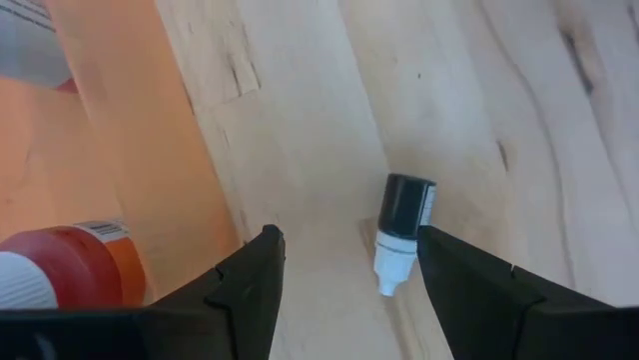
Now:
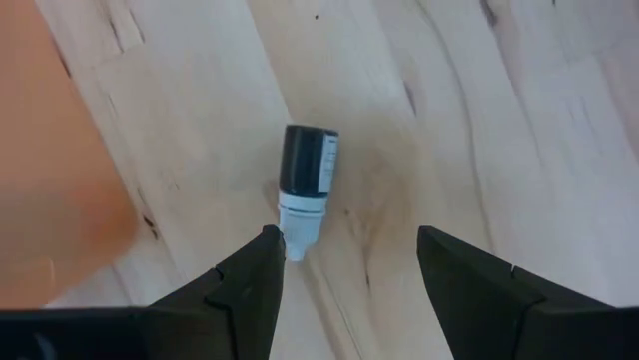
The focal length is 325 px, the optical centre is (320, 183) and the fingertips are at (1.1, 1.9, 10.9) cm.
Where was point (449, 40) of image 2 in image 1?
[545, 105]
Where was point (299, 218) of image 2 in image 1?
[395, 258]
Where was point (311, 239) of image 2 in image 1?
[402, 278]
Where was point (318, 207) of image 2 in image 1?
[413, 249]
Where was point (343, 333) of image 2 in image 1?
out of view
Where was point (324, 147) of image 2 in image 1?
[427, 196]
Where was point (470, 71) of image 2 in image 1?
[564, 135]
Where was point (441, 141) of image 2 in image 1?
[531, 197]
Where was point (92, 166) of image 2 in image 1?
[205, 191]
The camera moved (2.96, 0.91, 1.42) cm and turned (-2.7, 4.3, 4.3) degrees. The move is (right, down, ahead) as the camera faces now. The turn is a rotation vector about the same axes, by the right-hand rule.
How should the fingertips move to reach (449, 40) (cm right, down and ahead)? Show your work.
Match in image 1: (545, 105)
Lens distortion: small
With the camera's turn undone = (545, 105) rotated by (2.7, -4.3, -4.3) degrees = (507, 77)
Disparity in x = 507 - 449 = 58 px
Pixels from centre = 507 - 320 = 187 px
Depth = (focal length * move right - pixels from centre * move ahead) / disparity = (325 * 2.96 - 187 * 1.42) / 58 = (962 - 265.54) / 58 = 696.46 / 58 = 12.0 cm
Right of the camera = (x - centre x) * depth / focal length = (449 - 320) * 12.0 / 325 = 4.8 cm
Down from the camera = (y - centre y) * depth / focal length = (40 - 183) * 12.0 / 325 = -5.3 cm
From the fingertips = (right, down, depth) - fingertips = (4.8, -5.3, 12.0) - (1.1, 1.9, 10.9) = (3.7, -7.2, 1.1) cm
Between the fingers? no
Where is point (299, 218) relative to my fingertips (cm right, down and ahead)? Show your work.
Match in image 1: (395, 258)
Lens distortion: small
With the camera's turn undone = (395, 258) rotated by (2.7, -4.3, -4.3) degrees = (374, 236)
Disparity in x = 374 - 299 = 75 px
Pixels from centre = 374 - 320 = 54 px
Depth = (focal length * move right - pixels from centre * move ahead) / disparity = (325 * 2.96 - 54 * 1.42) / 75 = (962 - 76.68) / 75 = 885.32 / 75 = 11.8 cm
Right of the camera = (x - centre x) * depth / focal length = (299 - 320) * 11.8 / 325 = -0.8 cm
Down from the camera = (y - centre y) * depth / focal length = (218 - 183) * 11.8 / 325 = 1.3 cm
From the fingertips = (right, down, depth) - fingertips = (-0.8, 1.3, 11.8) - (1.1, 1.9, 10.9) = (-1.9, -0.6, 0.9) cm
Between the fingers? maybe
